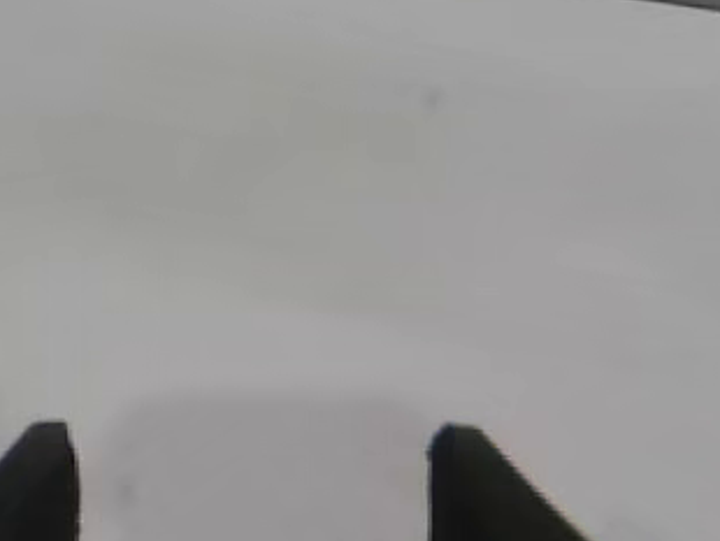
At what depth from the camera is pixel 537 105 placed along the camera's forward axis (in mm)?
310

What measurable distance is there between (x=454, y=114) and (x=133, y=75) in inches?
3.29

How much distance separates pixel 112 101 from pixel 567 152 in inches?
4.57

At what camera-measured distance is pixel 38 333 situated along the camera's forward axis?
0.269 m

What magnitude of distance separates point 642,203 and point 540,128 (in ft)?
0.102

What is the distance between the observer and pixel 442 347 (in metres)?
0.276

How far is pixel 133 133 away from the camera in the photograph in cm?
29.5

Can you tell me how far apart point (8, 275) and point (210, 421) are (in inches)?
2.38

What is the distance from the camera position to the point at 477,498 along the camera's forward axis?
106mm

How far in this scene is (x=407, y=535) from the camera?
0.255 meters

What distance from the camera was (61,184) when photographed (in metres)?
0.287

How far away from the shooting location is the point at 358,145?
0.981 feet

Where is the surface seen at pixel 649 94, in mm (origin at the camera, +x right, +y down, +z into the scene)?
(74, -46, 314)

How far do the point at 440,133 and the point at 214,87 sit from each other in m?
0.059

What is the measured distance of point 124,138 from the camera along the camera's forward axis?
295 millimetres

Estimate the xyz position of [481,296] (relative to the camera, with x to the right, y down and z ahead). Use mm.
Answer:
(28, 6, 283)

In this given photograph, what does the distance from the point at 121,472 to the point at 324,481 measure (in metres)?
0.043

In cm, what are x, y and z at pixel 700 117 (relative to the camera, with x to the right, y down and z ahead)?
(8.6, -3.9, 31.2)
